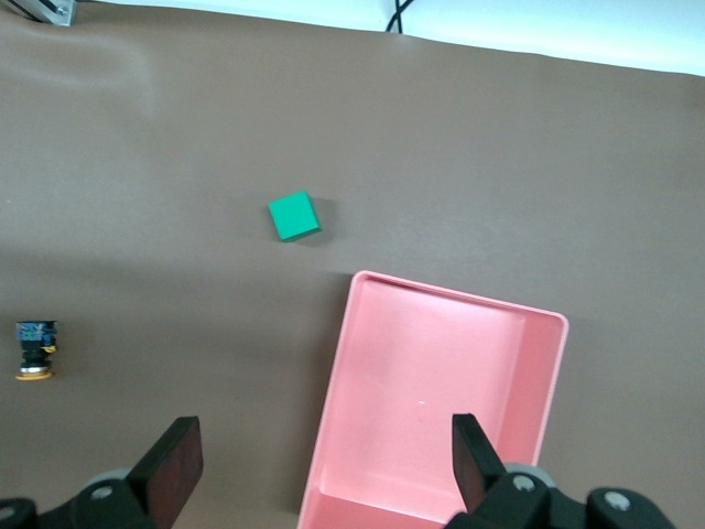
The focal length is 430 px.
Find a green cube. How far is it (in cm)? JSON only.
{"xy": [292, 212], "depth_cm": 52.5}
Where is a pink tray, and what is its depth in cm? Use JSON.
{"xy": [426, 353], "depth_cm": 56.6}
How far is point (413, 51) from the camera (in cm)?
56.7
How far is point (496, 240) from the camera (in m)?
0.562
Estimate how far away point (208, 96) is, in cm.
58.0
